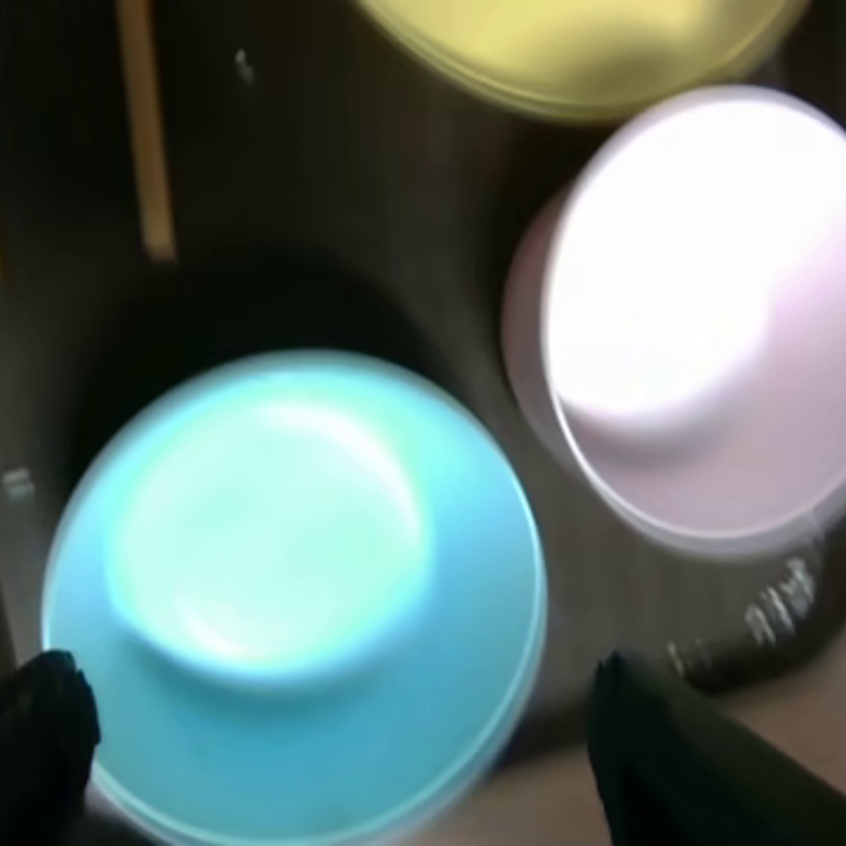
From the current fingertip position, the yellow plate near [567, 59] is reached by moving 2.8 inches right, 2.8 inches up and 7.1 inches forward.
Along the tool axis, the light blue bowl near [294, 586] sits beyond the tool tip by 4.2 inches.
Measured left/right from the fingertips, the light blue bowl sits 0.4 inches left.
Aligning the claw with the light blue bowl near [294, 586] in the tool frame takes 0.4 inches left and 2.6 inches down.
